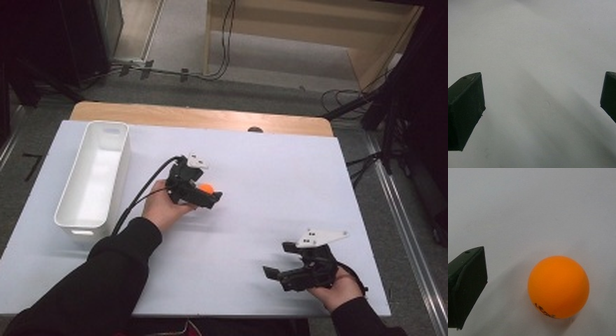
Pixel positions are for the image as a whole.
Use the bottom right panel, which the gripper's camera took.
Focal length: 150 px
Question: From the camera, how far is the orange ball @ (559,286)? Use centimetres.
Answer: roughly 8.6 centimetres

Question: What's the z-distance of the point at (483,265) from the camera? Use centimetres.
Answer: roughly 9.2 centimetres

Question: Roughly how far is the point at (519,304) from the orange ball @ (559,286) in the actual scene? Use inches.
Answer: roughly 1.7 inches

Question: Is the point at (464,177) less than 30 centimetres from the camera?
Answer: yes

